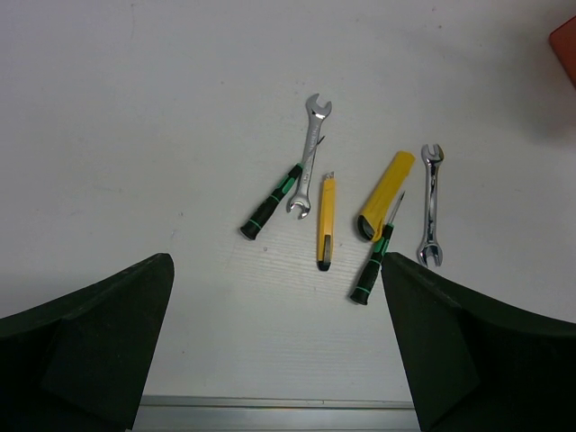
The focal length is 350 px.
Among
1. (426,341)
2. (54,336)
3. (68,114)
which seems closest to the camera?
(54,336)

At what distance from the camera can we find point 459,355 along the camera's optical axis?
83 mm

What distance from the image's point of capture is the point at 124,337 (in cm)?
10.8

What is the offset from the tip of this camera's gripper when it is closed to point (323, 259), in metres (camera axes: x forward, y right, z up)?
(0.219, 0.041, -0.024)

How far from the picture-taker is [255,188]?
0.366 m

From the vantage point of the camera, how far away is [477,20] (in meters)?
0.501

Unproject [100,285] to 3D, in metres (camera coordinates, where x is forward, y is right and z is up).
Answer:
(0.106, -0.058, -0.020)

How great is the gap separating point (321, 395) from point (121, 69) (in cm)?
38.4

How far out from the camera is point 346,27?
43.4 centimetres

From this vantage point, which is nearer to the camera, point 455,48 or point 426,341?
point 426,341

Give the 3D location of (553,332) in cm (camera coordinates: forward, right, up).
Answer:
(6.1, 4.6, -1.9)

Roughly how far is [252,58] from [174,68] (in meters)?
0.086

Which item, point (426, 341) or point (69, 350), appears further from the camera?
point (426, 341)

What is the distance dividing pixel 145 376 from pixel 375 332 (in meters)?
0.299

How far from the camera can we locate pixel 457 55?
0.479 m

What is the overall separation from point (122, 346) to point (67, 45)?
353mm

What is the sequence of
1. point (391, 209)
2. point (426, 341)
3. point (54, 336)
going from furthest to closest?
1. point (391, 209)
2. point (426, 341)
3. point (54, 336)

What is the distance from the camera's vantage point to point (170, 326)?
0.324m

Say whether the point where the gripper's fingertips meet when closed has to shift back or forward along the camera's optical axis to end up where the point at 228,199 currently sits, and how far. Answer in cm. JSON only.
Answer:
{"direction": "forward", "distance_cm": 20.7}

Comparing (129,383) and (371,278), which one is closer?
(129,383)

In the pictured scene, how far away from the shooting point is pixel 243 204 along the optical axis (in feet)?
1.182

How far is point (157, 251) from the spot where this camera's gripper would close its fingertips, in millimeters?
217

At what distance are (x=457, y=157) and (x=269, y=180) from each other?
25.1 centimetres

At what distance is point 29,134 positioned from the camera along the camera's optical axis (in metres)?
0.316

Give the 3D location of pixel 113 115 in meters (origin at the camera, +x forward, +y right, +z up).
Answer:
(0.339, -0.172, 0.102)

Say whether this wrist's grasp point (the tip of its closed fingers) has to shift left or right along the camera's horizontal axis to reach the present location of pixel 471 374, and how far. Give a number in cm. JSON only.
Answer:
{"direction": "right", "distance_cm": 4.6}

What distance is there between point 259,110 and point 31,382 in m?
0.348
